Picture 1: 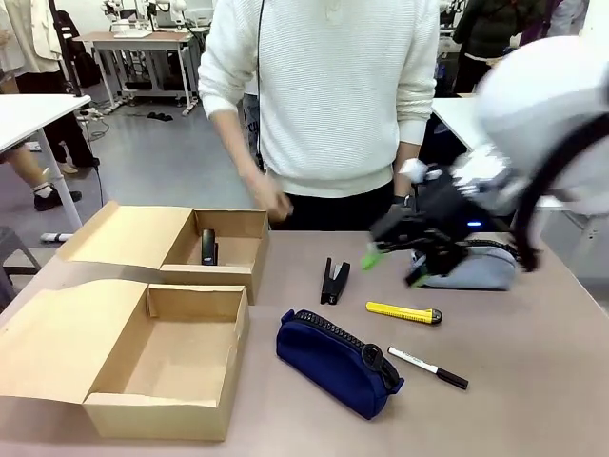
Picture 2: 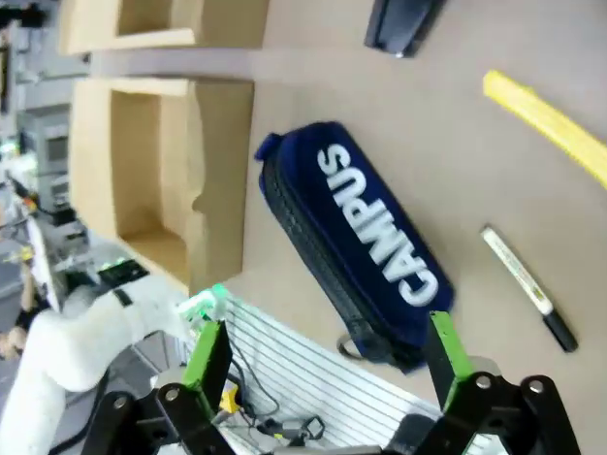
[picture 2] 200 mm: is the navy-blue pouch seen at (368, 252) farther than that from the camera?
yes
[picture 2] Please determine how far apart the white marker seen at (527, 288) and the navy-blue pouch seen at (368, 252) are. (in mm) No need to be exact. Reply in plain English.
The direct distance between the white marker seen at (527, 288) and the navy-blue pouch seen at (368, 252) works out to 138 mm.
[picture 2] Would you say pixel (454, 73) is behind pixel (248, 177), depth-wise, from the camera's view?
no
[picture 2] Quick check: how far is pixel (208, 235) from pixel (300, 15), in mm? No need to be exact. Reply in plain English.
Straight-line distance, pixel (208, 235) to pixel (300, 15): 249 mm.
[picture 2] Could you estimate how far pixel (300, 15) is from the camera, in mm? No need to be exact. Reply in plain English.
The camera is separated from pixel (300, 15) by 304 mm.
